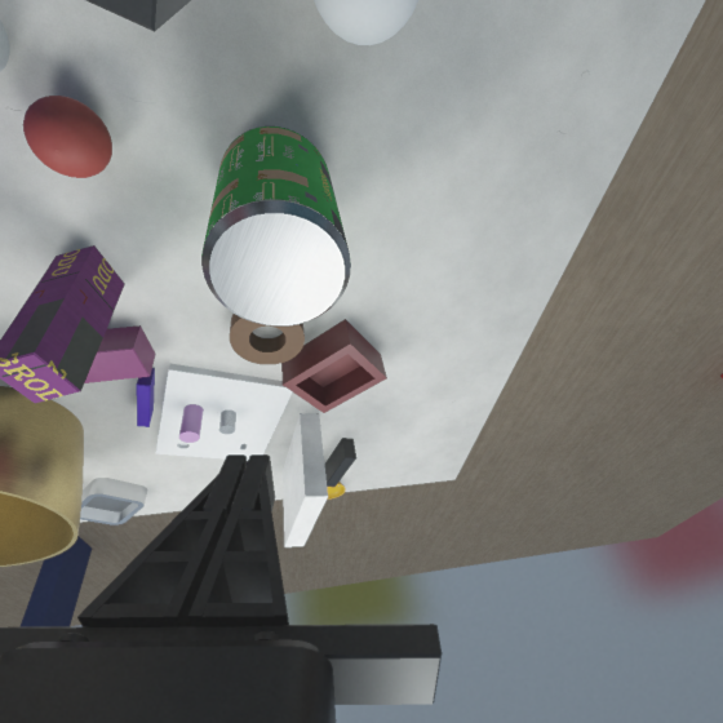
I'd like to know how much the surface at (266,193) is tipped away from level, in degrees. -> approx. 90°
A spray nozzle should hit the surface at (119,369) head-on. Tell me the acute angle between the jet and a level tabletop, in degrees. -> approx. 90°
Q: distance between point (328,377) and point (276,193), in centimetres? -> approx. 25.2 cm
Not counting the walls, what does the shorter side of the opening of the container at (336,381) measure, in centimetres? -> approx. 4.7 cm
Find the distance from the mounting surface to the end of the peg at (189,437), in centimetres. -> approx. 3.4 cm
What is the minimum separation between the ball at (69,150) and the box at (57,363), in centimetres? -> approx. 5.9 cm
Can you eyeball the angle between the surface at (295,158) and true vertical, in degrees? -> approx. 0°
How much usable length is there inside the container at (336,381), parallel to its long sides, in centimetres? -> approx. 6.2 cm
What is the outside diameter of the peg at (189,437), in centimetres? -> approx. 2.0 cm
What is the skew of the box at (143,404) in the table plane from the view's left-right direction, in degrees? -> approx. 69°
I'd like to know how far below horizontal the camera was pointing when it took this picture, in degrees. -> approx. 42°
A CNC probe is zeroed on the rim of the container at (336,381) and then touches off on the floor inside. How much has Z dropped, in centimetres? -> approx. 2.5 cm
